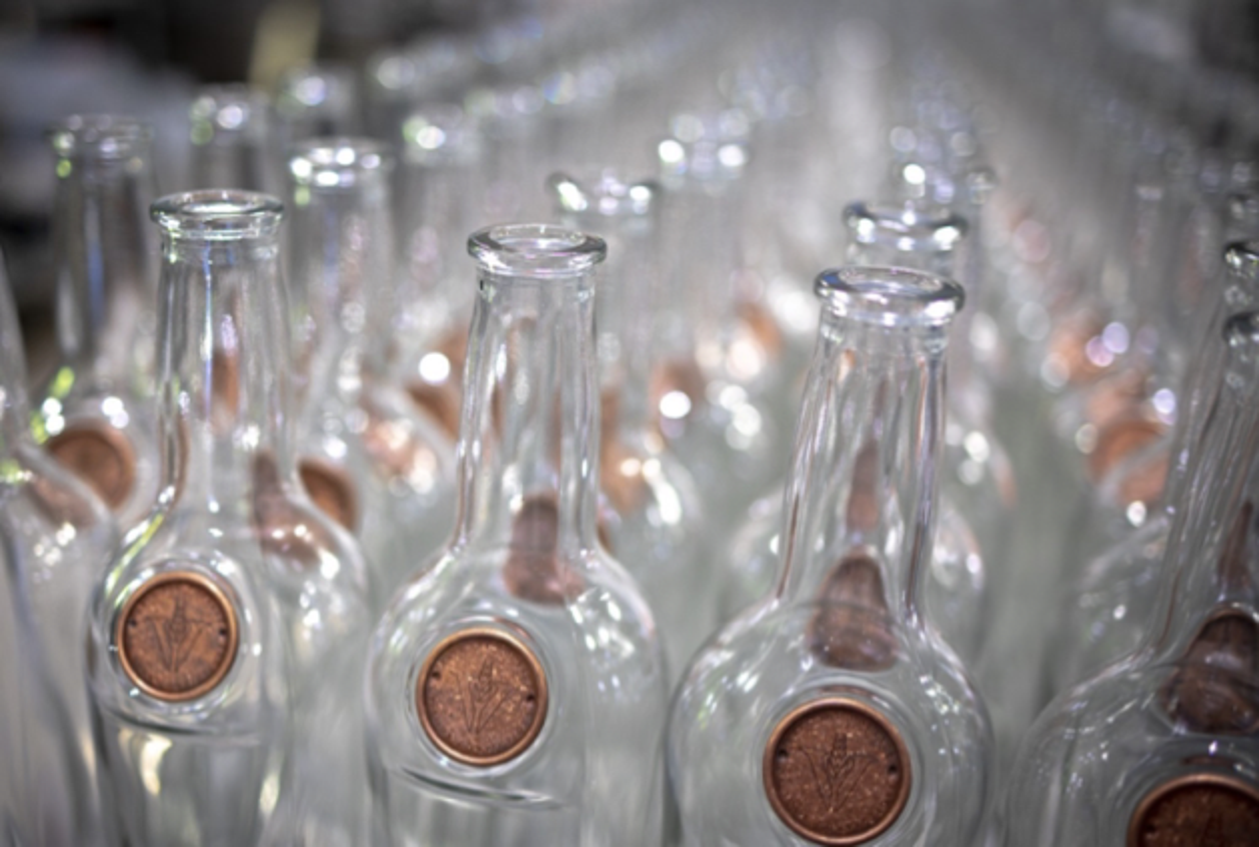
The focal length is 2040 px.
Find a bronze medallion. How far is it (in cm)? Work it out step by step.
Position in the image: (481, 697)
Edge pixels: (471, 629), (491, 763)
Apparent size = sqrt((491 - 471)^2 + (763 - 629)^2) = 135 px
True size ≈ 3.0 cm
Depth = focal length * true size / apparent size = 2040 * 3.0 / 135 = 45.3 cm
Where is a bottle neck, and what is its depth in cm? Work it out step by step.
Position in the image: (865, 463)
Edge pixels: (833, 591), (881, 327)
Apparent size = sqrt((881 - 833)^2 + (591 - 327)^2) = 268 px
True size ≈ 5.8 cm
Depth = focal length * true size / apparent size = 2040 * 5.8 / 268 = 44.1 cm
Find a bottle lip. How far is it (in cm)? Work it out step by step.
Position in the image: (889, 295)
Edge pixels: (813, 287), (963, 303)
Apparent size = sqrt((963 - 813)^2 + (303 - 287)^2) = 151 px
True size ≈ 3.1 cm
Depth = focal length * true size / apparent size = 2040 * 3.1 / 151 = 41.9 cm
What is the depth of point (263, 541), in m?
0.483
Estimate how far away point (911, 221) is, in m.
0.517
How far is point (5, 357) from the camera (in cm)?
51.2
